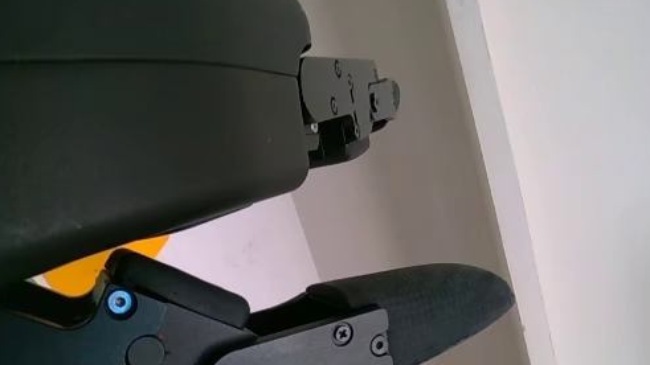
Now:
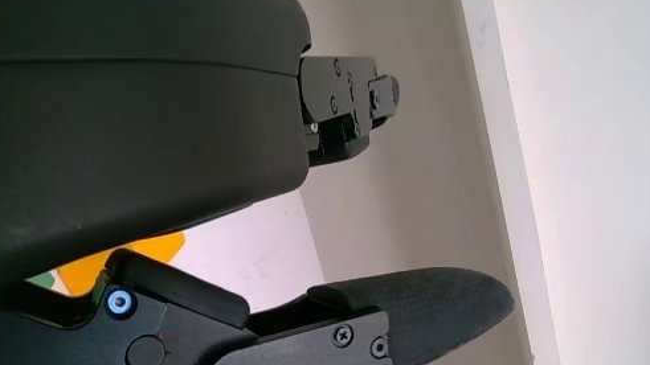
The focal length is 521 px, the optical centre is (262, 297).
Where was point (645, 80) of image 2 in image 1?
[626, 49]
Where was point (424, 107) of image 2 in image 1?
[406, 86]
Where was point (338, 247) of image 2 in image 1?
[326, 231]
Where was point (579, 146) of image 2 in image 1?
[562, 118]
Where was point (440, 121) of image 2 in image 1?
[423, 99]
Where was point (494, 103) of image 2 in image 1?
[476, 79]
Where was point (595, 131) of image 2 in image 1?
[578, 103]
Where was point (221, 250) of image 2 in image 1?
[209, 241]
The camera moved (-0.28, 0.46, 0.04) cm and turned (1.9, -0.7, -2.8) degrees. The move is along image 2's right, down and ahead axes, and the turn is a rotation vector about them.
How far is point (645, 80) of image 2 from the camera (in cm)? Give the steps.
In image 1: (626, 49)
Lens distortion: small
Without the rotation = (626, 49) rotated by (-1.9, 0.7, 2.8) degrees = (641, 86)
Parallax in y = 86 - 80 = 6 px, too small to triangulate
Depth by eye ≈ 46.2 cm
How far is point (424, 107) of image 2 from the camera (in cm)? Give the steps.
In image 1: (406, 86)
Lens distortion: small
Without the rotation = (406, 86) rotated by (-1.9, 0.7, 2.8) degrees = (421, 112)
Parallax in y = 112 - 107 = 5 px, too small to triangulate
Depth by eye ≈ 51.7 cm
